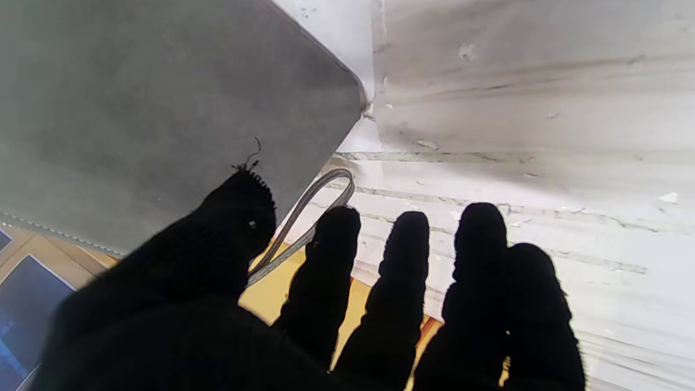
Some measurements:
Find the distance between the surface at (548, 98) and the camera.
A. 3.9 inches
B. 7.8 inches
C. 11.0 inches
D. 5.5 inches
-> D.
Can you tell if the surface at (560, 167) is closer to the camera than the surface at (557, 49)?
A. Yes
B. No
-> B.
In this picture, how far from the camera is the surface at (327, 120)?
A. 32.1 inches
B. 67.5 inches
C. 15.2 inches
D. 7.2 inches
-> D.
